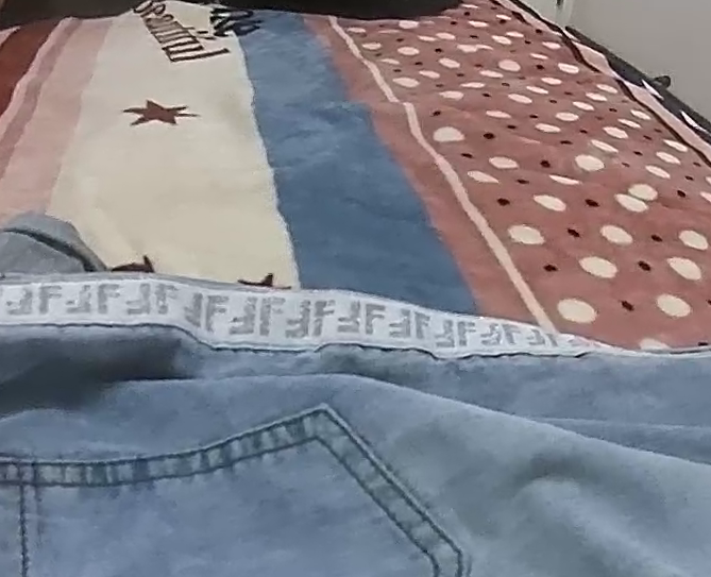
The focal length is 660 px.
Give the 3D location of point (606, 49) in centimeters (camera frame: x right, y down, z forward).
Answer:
(97.6, -100.2, 235.2)

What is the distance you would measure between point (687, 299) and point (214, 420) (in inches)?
10.05

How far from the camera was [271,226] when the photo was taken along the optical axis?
338 mm

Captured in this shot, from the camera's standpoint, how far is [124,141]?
42.0 cm

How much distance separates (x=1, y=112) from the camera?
1.601 feet

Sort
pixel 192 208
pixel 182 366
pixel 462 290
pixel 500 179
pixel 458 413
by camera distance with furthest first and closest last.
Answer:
pixel 500 179 > pixel 192 208 > pixel 462 290 > pixel 182 366 > pixel 458 413

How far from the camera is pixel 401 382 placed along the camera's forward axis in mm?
209

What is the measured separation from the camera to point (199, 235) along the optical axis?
33.2cm

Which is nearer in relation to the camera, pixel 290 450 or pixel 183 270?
pixel 290 450

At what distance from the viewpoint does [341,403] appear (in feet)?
0.613

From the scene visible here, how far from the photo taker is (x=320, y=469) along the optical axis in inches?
6.79

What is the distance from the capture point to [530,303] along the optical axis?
0.302 m

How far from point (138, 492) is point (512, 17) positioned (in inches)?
29.70

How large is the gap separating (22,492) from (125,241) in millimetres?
191

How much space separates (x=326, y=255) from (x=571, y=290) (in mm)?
121

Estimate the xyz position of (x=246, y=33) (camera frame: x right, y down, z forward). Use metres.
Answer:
(-0.106, -0.266, 0.626)

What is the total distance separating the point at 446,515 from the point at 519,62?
53.8 cm

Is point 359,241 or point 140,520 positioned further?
point 359,241

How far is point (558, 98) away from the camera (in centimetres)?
53.3

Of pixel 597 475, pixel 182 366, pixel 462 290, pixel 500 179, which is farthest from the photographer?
pixel 500 179

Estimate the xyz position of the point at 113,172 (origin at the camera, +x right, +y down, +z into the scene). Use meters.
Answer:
(-0.148, -0.078, 0.386)

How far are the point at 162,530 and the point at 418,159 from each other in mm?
304

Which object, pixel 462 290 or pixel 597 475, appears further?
pixel 462 290
